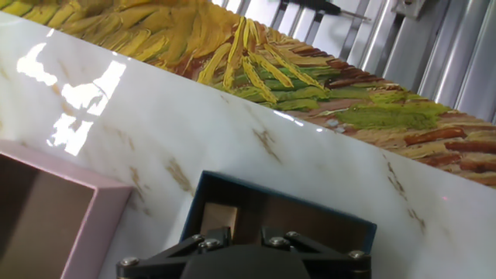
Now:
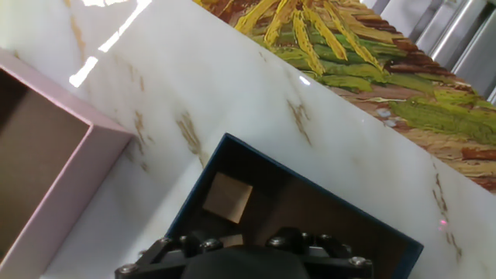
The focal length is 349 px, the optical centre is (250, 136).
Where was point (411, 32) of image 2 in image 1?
[341, 52]
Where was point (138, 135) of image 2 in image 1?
[136, 186]
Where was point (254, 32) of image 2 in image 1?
[214, 81]
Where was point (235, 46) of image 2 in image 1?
[201, 96]
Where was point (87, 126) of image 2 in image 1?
[93, 190]
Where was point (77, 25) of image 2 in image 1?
[69, 108]
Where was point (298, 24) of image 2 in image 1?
[248, 67]
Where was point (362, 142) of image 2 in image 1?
[321, 151]
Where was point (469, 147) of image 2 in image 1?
[409, 135]
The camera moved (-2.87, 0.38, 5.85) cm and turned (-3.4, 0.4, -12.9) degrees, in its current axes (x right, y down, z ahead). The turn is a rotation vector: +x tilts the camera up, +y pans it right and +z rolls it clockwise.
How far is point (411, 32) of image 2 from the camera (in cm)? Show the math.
Same point in image 1: (341, 52)
Lens distortion: small
Without the rotation = (341, 52) rotated by (3.4, -0.4, 12.9) degrees = (359, 53)
Parallax in x = 359 - 411 = -52 px
Pixels from centre = 359 - 250 = 109 px
Depth = (focal length * move right - pixels from centre * move ahead) / parallax = (349 * (-2.87) - 109 * 5.85) / (-52) = (-1001.63 - 637.65) / (-52) = -1639.28 / (-52) = 31.5 cm
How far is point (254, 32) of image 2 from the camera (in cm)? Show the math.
Same point in image 1: (214, 81)
Lens distortion: small
Without the rotation = (214, 81) rotated by (3.4, -0.4, 12.9) degrees = (227, 53)
Parallax in x = 227 - 254 = -27 px
Pixels from centre = 227 - 250 = -23 px
Depth = (focal length * move right - pixels from centre * move ahead) / parallax = (349 * (-2.87) - (-23) * 5.85) / (-27) = (-1001.63 - (-134.55)) / (-27) = -867.08 / (-27) = 32.1 cm
